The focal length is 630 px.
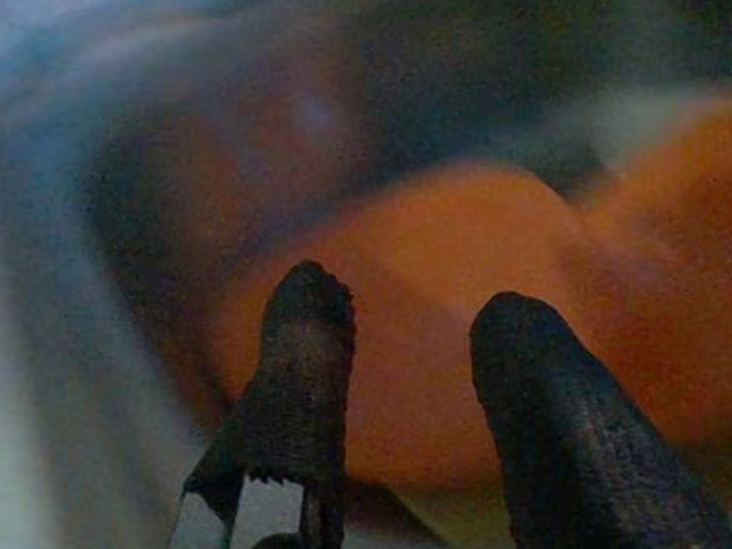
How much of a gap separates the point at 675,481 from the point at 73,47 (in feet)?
1.27

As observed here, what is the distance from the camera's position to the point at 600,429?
6.5 cm

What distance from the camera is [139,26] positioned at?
0.36 m

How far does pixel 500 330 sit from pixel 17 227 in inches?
8.52

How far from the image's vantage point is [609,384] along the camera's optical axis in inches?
2.83

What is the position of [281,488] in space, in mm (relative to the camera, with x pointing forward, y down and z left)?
(61, 21, 8)

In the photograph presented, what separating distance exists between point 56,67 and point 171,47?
64 mm

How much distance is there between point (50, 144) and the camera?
0.29 meters

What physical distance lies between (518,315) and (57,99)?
1.013 feet

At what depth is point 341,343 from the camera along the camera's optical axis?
0.289 ft

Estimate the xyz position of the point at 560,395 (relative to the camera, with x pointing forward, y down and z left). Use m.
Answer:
(0.071, 0.014, -0.022)

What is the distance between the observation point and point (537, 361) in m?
0.08

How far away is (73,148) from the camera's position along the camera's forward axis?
0.981 ft

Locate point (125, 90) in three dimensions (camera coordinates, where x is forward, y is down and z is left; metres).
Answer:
(0.337, -0.099, 0.130)

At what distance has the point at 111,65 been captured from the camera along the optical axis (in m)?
0.34

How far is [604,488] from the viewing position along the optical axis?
0.197 ft
